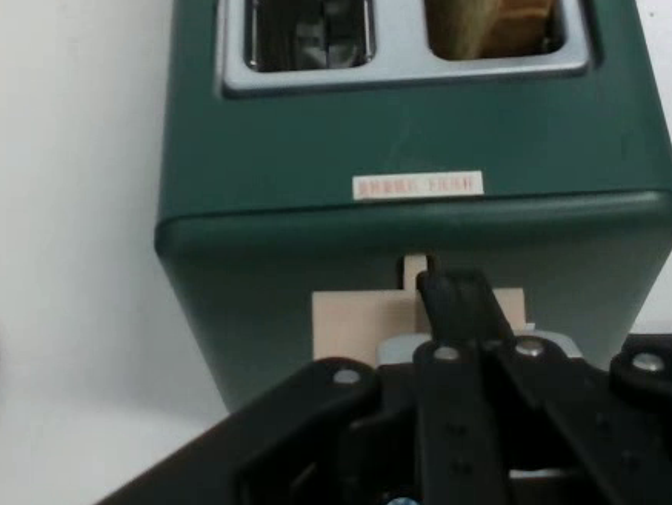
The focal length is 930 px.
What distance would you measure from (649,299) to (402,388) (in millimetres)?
257

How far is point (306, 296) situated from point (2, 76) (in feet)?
0.915

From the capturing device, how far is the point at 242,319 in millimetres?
260

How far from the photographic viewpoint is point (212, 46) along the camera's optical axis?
254 millimetres

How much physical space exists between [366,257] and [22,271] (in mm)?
226

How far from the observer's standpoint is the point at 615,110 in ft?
0.781

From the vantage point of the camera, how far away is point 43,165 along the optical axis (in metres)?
0.431

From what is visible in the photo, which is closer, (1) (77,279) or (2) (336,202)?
(2) (336,202)

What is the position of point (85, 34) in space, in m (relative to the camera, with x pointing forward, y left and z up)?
(0.466, 0.127, 0.111)

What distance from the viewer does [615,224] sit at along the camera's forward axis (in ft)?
0.749

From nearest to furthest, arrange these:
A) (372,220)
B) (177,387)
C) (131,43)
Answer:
(372,220) < (177,387) < (131,43)

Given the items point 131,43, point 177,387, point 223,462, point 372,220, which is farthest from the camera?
point 131,43

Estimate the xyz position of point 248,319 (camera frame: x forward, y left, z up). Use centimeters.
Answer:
(26.0, 2.5, -1.9)

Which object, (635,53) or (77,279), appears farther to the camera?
(77,279)

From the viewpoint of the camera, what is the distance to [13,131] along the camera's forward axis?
17.34 inches

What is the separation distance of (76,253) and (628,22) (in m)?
0.256

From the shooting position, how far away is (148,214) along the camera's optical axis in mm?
415

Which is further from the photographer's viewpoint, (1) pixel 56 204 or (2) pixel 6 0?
(2) pixel 6 0

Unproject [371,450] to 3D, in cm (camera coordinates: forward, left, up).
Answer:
(14.2, -0.5, -3.0)

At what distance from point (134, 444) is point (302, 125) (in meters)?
0.181

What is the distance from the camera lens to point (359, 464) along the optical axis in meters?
0.142

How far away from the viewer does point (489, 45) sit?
27.4cm

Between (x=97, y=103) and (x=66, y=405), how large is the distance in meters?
0.151
